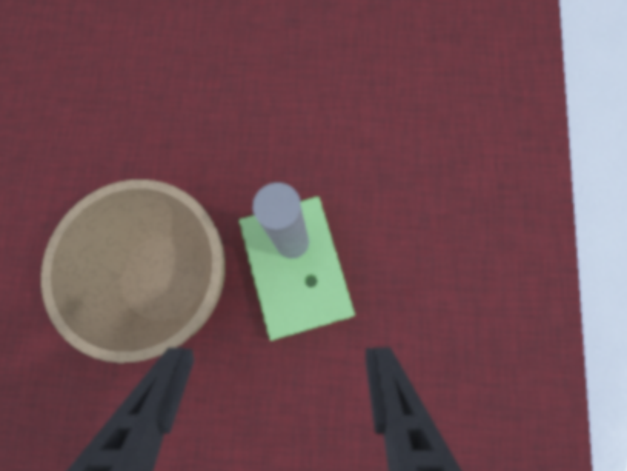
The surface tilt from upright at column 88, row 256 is 23°.
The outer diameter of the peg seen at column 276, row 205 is 19 millimetres.
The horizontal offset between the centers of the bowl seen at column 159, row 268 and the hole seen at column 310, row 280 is 84 millimetres.
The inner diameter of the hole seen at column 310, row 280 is 7 millimetres.
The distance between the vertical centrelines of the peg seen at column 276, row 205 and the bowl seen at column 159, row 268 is 76 millimetres.
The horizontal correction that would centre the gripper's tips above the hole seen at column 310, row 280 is 32 millimetres.
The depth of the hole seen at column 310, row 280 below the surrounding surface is 10 millimetres.
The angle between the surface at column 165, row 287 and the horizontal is 0°.
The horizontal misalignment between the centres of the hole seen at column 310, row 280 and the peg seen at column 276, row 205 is 24 millimetres.
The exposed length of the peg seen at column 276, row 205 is 69 millimetres.
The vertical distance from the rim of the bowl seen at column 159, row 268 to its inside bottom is 38 millimetres.
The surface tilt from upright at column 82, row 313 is 17°.
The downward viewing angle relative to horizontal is 77°.
